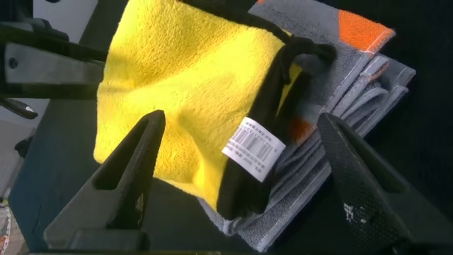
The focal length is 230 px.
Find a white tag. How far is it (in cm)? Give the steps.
Location: (254, 148)
Opposite edges: (234, 134), (273, 163)
Size in the image = sqrt((273 - 234)^2 + (163 - 134)^2) = 49 px
Physical size: about 2.7 cm
Depth = focal length * physical size / size in the image = 230 * 2.7 / 49 = 12.7 cm
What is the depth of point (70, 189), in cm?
40.2
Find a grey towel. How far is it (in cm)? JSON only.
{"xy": [308, 170], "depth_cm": 17.4}
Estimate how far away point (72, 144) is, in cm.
45.2
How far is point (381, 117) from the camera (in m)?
0.164
